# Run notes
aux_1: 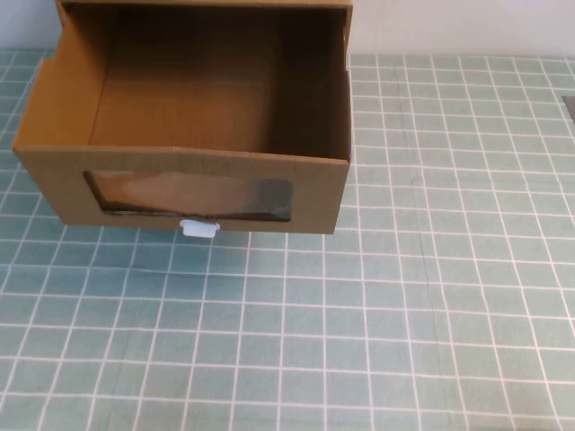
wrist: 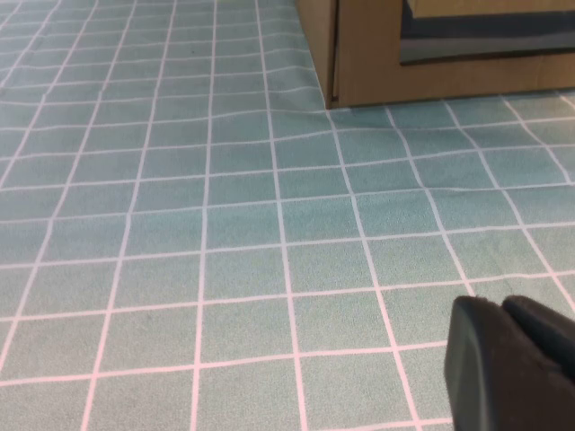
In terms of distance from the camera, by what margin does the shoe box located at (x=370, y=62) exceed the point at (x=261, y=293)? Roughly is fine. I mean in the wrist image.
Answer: About 0.11 meters
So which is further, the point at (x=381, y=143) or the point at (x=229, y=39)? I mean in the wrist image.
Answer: The point at (x=229, y=39)
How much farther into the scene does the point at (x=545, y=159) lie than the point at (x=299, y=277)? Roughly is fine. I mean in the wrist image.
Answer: About 0.07 meters
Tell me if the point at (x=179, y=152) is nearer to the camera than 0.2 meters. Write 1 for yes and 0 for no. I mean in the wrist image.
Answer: 0
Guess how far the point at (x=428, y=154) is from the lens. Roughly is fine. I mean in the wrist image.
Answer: About 0.38 meters
